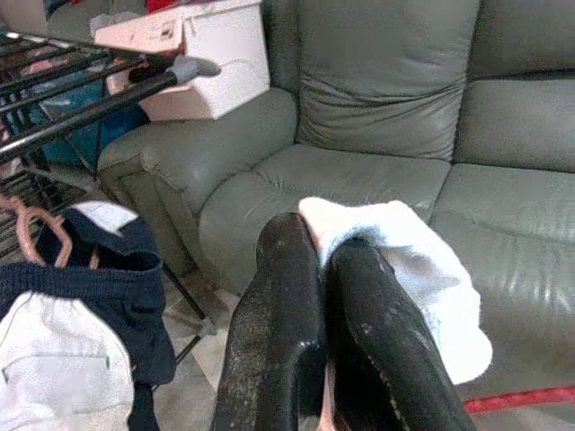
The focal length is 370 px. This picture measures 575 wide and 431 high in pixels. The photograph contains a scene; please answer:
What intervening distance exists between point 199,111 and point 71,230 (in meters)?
0.681

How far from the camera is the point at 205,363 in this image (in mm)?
1060

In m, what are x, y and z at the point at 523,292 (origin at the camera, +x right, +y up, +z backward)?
(0.402, -0.133, -0.618)

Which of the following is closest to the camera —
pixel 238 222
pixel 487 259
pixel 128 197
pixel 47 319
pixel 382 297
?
pixel 382 297

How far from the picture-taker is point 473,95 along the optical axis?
1028 millimetres

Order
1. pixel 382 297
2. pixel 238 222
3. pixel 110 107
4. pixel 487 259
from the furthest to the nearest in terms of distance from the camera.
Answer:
pixel 238 222 → pixel 487 259 → pixel 110 107 → pixel 382 297

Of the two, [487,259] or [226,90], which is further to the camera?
[226,90]

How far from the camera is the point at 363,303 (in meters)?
0.062

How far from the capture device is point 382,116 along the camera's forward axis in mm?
1075

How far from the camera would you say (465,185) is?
2.996ft

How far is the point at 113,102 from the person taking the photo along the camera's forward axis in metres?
0.425

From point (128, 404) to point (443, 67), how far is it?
1076mm

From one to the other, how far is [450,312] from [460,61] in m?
1.125

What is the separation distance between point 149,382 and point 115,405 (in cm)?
19.7

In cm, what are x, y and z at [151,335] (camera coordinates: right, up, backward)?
(-16.6, -14.5, -43.5)

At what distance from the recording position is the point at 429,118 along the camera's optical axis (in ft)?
3.433

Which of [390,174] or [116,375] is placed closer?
[116,375]

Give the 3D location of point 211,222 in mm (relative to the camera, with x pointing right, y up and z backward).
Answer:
(-197, -19, -921)

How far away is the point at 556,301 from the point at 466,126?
0.590 metres

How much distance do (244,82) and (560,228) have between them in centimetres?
91.9

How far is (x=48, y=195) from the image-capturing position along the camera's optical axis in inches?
43.30

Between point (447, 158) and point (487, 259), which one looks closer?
point (487, 259)

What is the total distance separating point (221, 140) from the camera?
1002mm
